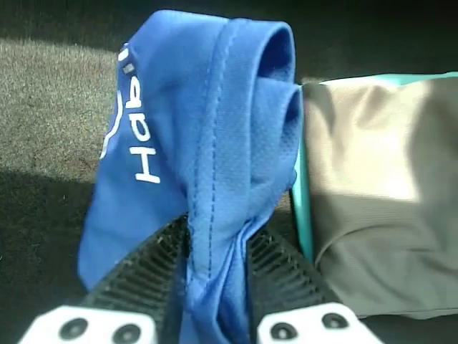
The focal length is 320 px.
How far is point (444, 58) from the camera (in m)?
0.255
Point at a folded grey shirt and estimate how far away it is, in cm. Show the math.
Location: (372, 215)
Opposite edges: (375, 75), (375, 314)
Size in the image = 314 - 75 = 239 px
Real size: about 15.8 cm
Depth = focal length * real size / size in the image = 320 * 15.8 / 239 = 21.2 cm
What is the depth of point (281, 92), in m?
0.104
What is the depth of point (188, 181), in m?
0.107
